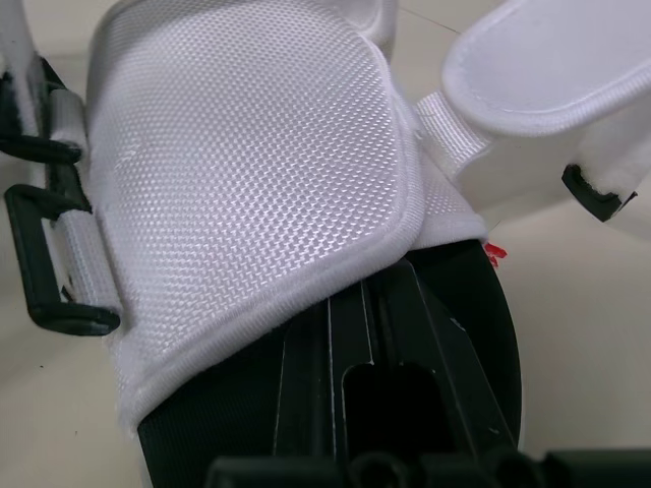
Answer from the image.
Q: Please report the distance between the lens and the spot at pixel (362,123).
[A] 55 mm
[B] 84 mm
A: B
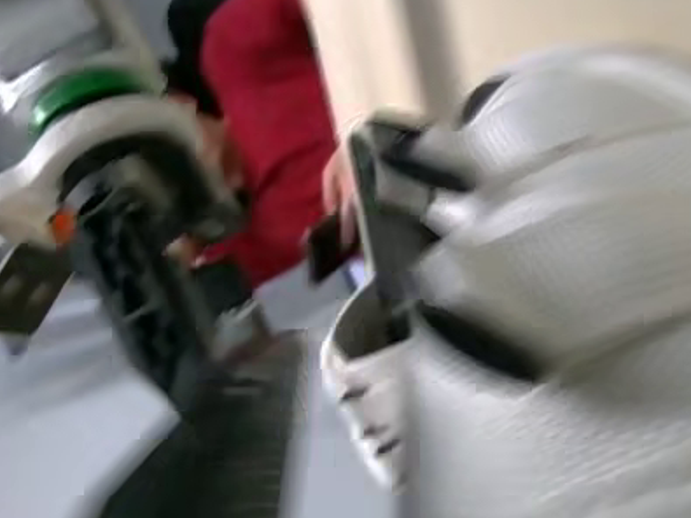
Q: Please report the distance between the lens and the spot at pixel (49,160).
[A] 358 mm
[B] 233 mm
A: B
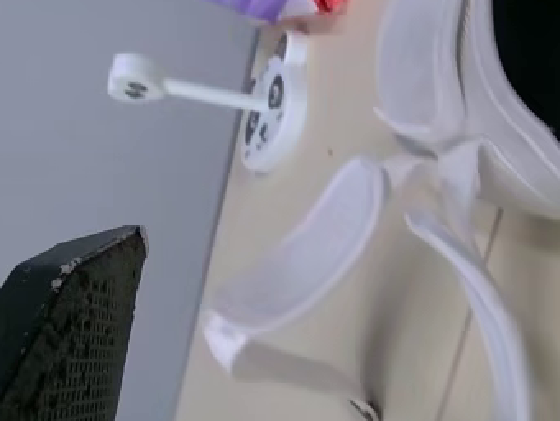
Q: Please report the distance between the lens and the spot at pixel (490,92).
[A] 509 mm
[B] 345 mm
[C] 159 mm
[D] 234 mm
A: C
